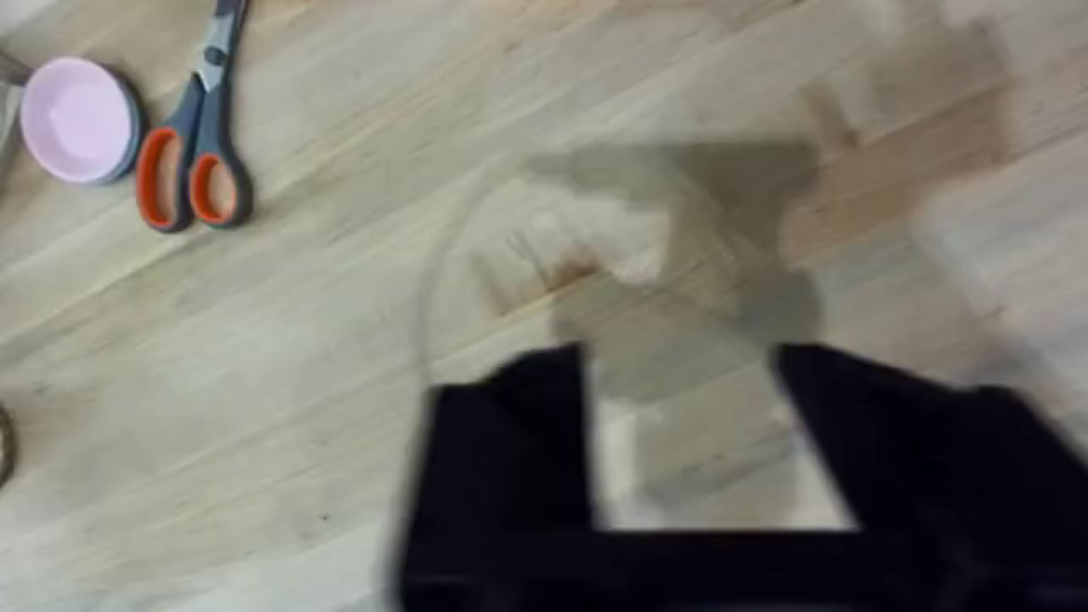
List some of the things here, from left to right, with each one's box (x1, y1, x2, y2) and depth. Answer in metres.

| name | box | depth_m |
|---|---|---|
| pink bowl | [20, 58, 136, 184] | 0.414 |
| scissors with orange handles | [136, 0, 253, 233] | 0.407 |

